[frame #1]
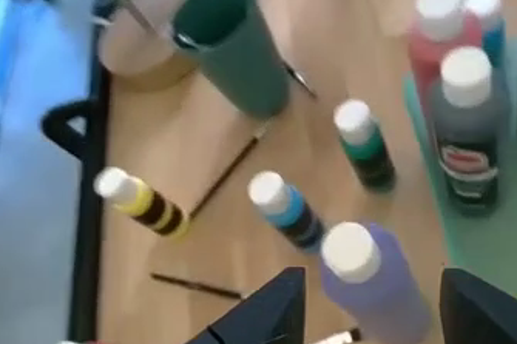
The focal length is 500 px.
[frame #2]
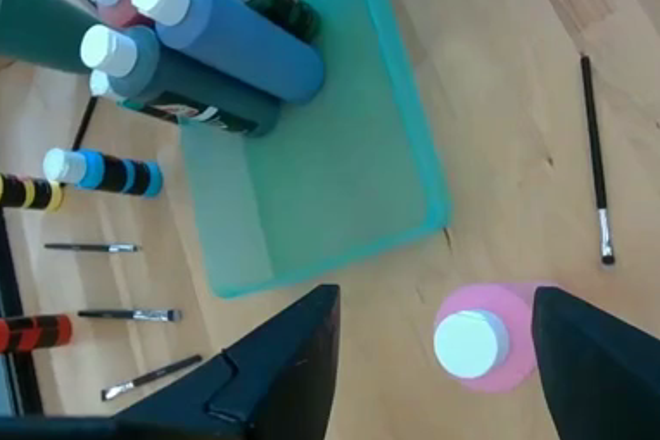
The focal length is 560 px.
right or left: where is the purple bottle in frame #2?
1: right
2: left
2
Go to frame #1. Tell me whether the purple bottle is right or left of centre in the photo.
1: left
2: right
2
